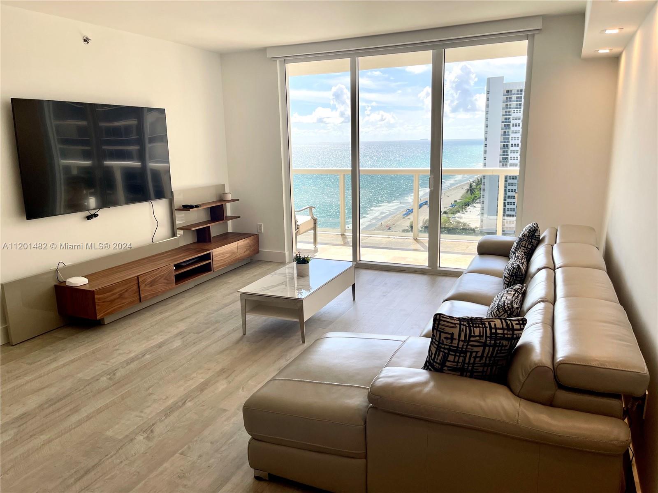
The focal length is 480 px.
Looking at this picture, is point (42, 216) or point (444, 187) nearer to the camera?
point (42, 216)

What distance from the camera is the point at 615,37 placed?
332 cm

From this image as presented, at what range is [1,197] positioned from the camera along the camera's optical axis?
3.59 metres

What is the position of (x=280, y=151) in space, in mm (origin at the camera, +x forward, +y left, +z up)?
(5891, 594, 1166)

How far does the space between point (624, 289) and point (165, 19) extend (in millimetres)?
4060

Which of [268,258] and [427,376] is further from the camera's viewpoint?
[268,258]

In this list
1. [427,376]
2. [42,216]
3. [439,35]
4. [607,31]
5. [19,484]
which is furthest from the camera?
[439,35]

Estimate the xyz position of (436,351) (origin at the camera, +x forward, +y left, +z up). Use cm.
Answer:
(185, -42, -41)

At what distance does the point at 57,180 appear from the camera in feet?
12.6

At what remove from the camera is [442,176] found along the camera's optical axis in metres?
5.24

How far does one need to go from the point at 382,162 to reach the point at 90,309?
132 inches

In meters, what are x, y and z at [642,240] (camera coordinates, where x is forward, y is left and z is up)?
(2.29, -1.50, 0.03)

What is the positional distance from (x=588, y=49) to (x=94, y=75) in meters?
4.22

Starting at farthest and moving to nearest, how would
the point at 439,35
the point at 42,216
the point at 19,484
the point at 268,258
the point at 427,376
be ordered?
the point at 268,258 > the point at 439,35 > the point at 42,216 > the point at 19,484 > the point at 427,376

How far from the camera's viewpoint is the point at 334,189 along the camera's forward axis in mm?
5836

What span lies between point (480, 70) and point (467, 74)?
0.42 ft

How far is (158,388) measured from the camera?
3.04m

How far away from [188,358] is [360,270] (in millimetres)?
2719

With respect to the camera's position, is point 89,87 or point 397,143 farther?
point 397,143

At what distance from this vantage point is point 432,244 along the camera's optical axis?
5379 mm

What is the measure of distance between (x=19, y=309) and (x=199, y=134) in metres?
2.81

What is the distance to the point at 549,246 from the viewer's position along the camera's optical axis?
336cm

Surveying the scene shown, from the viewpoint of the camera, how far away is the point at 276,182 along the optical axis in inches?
236
